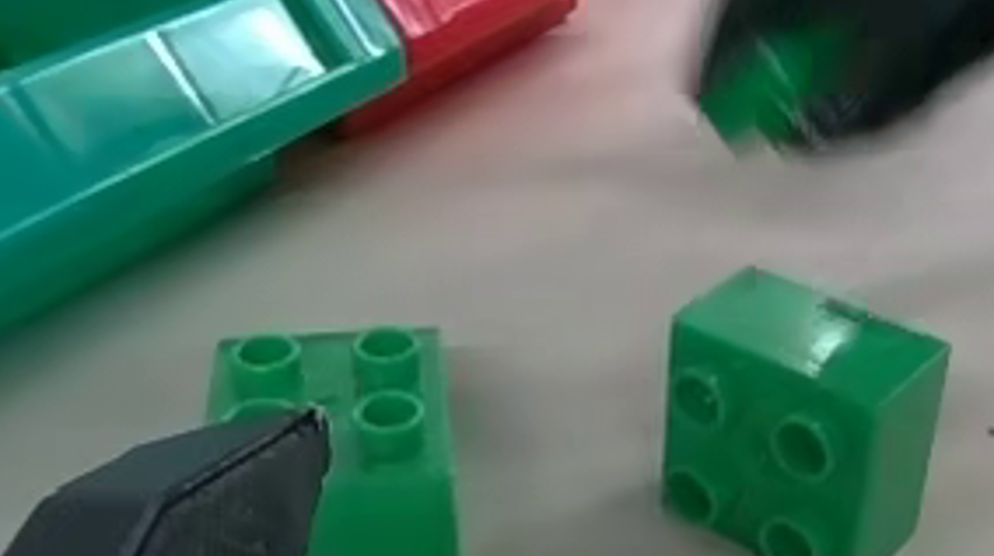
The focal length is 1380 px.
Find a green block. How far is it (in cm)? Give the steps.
Location: (806, 400)
Edge pixels: (670, 380), (927, 481)
Size in the image = √((927 − 670)² + (481 − 380)²) = 276 px
Physical size ≈ 3.7 cm
Depth = focal length × physical size ÷ size in the image = 1380 × 3.7 ÷ 276 = 18.5 cm
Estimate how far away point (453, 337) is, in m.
0.228
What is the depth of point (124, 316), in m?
0.230
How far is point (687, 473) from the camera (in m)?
0.189
